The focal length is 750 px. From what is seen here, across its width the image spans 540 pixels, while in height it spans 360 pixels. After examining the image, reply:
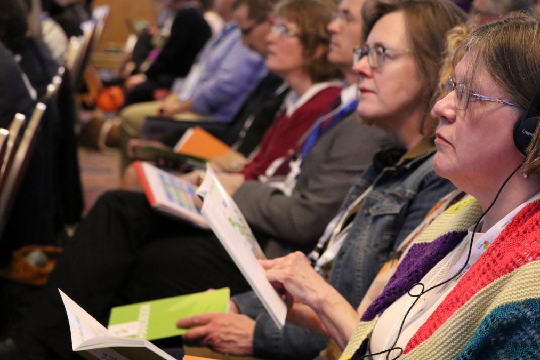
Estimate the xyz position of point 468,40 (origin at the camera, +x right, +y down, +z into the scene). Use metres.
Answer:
(0.33, -0.23, 1.25)

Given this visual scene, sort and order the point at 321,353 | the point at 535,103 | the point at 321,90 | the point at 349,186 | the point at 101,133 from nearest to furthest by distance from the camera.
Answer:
the point at 535,103 → the point at 321,353 → the point at 349,186 → the point at 321,90 → the point at 101,133

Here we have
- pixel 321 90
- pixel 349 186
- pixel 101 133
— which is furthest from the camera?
pixel 101 133

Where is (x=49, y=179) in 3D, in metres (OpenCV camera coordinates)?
(-0.92, 0.00, 3.15)

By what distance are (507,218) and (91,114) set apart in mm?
5661

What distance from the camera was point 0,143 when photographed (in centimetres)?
190

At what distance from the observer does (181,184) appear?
2.72 metres

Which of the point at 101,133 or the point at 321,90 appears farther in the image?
the point at 101,133

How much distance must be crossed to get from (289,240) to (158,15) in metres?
9.37

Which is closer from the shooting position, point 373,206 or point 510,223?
point 510,223

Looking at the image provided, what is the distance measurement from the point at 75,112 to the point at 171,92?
175 centimetres

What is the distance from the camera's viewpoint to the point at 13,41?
3.06 m

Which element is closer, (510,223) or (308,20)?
(510,223)

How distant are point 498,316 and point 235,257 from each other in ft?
2.13

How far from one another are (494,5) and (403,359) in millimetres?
3504

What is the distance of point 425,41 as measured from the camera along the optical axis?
1.93 m

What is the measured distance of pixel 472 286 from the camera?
111cm

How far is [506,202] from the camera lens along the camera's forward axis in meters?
1.22

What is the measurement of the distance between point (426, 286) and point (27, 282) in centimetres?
164

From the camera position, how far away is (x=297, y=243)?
7.74 ft

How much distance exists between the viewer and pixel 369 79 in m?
1.97

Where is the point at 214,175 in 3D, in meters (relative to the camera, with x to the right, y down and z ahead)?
(-0.14, -0.01, 1.87)

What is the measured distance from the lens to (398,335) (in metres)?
1.30
